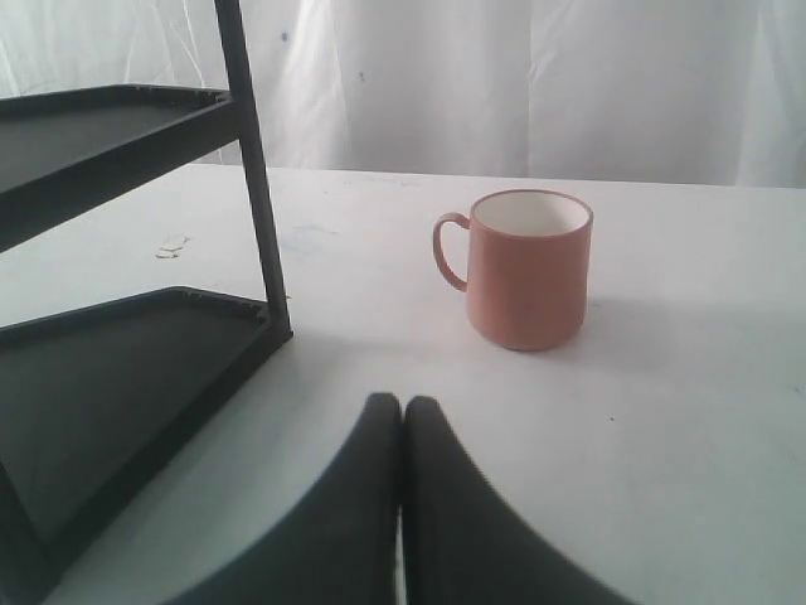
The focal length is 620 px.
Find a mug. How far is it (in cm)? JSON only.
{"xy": [529, 271], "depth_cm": 39.9}
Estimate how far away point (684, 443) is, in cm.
35.4
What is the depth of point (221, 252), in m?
0.595
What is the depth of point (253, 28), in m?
0.823
